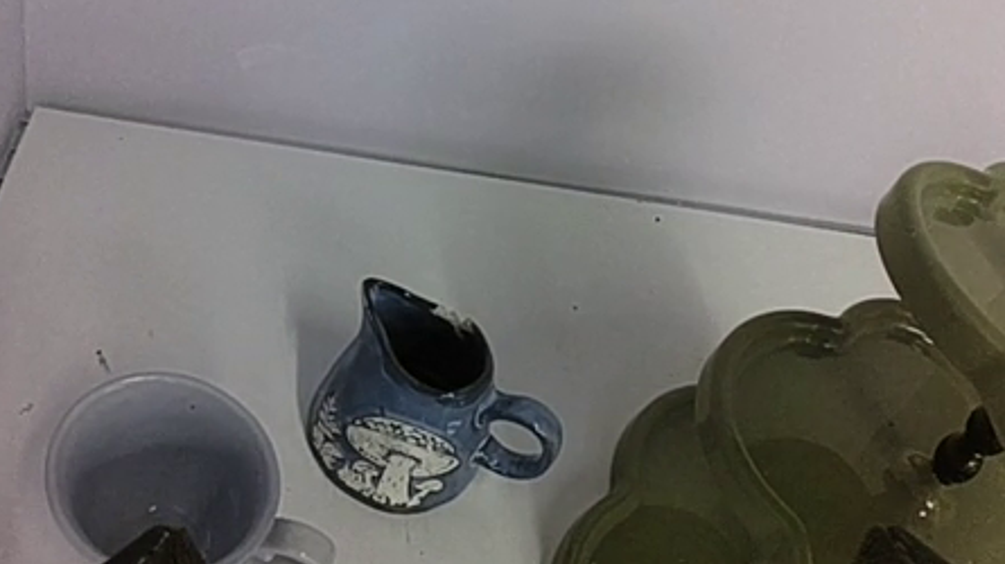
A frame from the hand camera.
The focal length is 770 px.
Based on the image, is the small dark-blue pot at [407, 416] more than 60mm across? Reply YES or NO.
Answer:
YES.
Using the white mug as the anchor, say whether the small dark-blue pot at [407, 416] is right or left of it in the image.
Answer:
Right.
